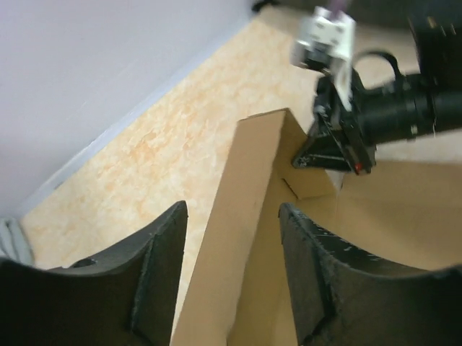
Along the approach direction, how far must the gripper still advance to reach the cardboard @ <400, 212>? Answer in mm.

Around 120 millimetres.

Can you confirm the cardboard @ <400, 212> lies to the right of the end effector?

Yep.

